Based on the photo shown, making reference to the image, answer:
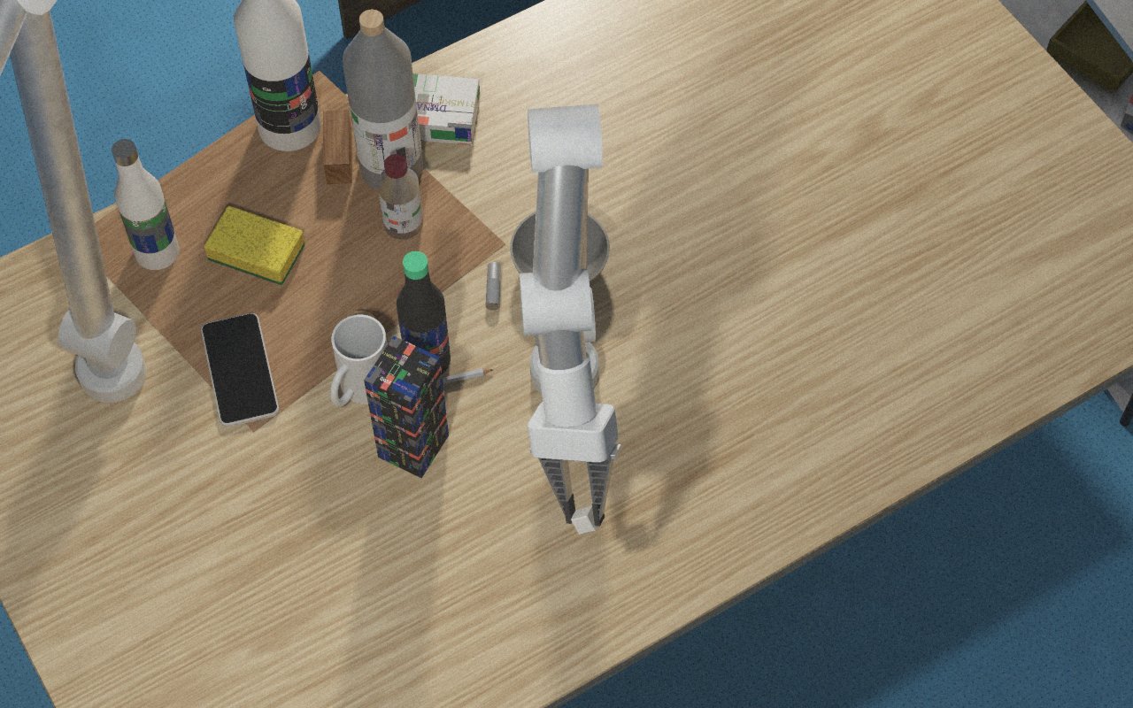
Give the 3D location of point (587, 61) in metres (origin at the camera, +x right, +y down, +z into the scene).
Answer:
(0.030, -0.417, 2.873)

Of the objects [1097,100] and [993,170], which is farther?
[1097,100]

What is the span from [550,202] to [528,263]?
58.6cm

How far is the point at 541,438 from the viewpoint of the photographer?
2227mm

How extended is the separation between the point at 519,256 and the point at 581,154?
0.610 meters

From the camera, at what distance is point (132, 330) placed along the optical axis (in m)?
2.531

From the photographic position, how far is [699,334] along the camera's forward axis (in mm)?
2639

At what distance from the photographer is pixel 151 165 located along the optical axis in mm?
3725

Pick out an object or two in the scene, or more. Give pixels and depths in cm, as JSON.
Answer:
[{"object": "bottle", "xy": [143, 210], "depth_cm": 257.7}]

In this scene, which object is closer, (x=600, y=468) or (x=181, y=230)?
(x=600, y=468)

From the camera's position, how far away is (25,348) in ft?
8.642

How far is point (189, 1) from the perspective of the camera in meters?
3.927

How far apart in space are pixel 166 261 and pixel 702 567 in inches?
32.60

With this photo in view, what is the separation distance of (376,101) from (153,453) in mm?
531

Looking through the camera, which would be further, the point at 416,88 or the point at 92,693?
the point at 416,88

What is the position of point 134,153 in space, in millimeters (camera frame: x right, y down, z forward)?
(-538, -250, 2511)

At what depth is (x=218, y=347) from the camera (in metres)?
2.622

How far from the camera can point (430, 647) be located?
7.929 ft
